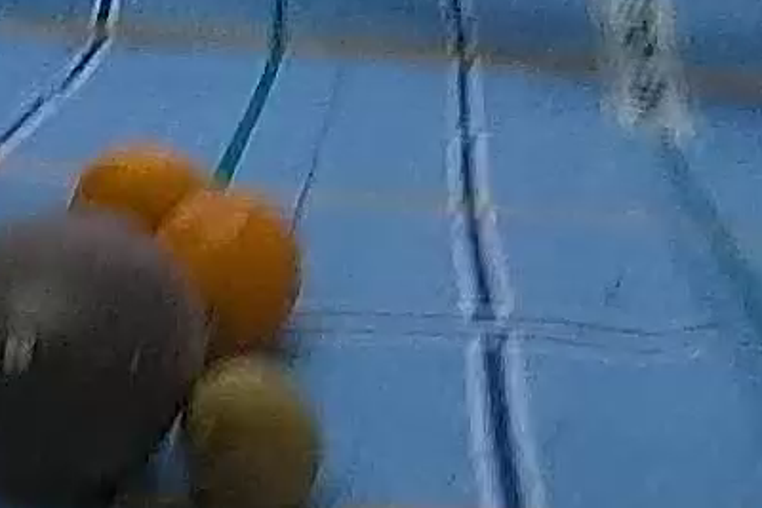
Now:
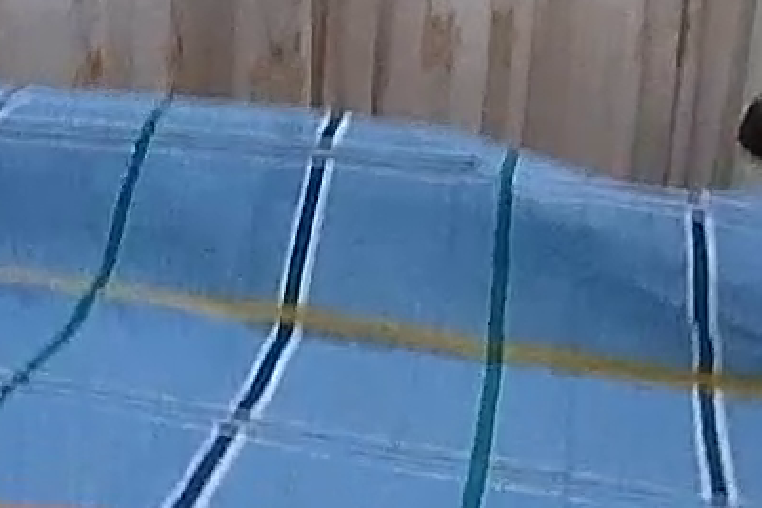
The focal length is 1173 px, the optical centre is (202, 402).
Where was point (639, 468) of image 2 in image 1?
[395, 111]
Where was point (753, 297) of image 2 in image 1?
out of view
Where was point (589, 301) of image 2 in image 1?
out of view
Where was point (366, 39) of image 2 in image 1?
out of view
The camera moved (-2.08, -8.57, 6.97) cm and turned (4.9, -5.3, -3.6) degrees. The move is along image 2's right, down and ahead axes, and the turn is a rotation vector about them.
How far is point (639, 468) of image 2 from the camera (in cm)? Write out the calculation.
In image 1: (395, 111)
Lens distortion: too large to triangulate
Estimated depth ≈ 34.5 cm
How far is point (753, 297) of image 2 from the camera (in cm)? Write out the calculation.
In image 1: out of view, so can't triangulate
Estimated depth ≈ 38.7 cm
